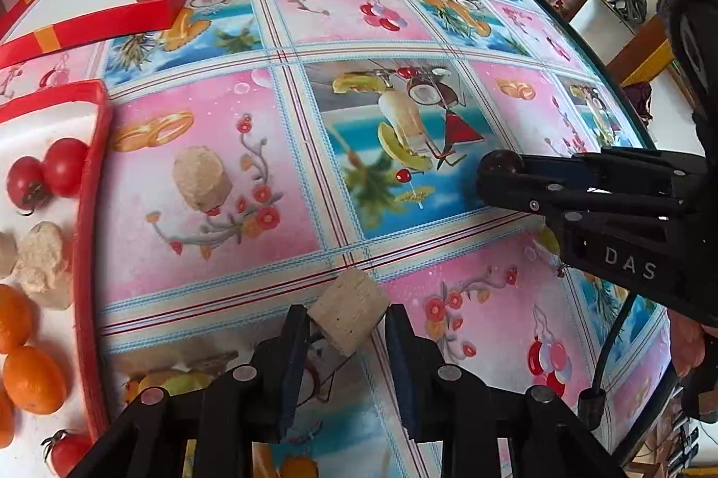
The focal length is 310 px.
Give me the width of the pale tan cut chunk located at (348, 313), please.
(a) 3 centimeters
(b) 1 centimeter
a

Looking at this photo, is the counter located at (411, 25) or the similar tan chunk located at (204, 177) farther from where the picture was taken?
(a) the counter
(b) the similar tan chunk
a

The pale tan cut chunk located at (348, 313) is how far from the camera?
(a) 23 centimeters
(b) 11 centimeters
(c) 16 centimeters
b

